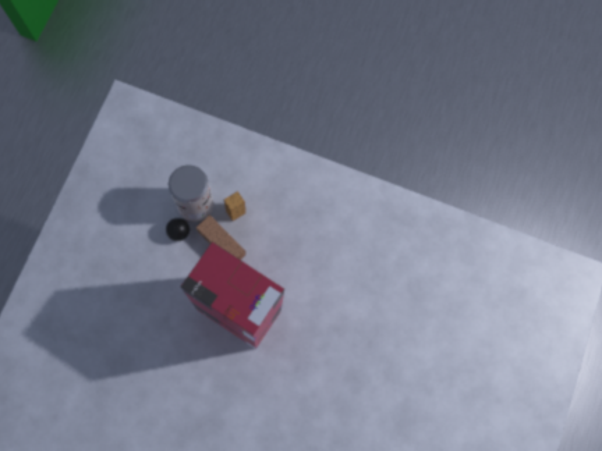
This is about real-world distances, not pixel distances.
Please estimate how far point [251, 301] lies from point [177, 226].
28.7 cm
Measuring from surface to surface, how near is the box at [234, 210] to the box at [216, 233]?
2.6 cm
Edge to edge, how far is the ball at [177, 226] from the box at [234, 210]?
7.2 cm
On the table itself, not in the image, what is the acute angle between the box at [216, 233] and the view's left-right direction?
45 degrees
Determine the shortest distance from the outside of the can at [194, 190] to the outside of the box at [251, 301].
10.5 cm
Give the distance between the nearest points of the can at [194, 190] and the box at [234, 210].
2.3 cm
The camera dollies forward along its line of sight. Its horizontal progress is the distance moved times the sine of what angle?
16 degrees
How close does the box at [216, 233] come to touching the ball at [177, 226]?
1.2 cm
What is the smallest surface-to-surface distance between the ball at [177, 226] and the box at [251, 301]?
8.9 cm
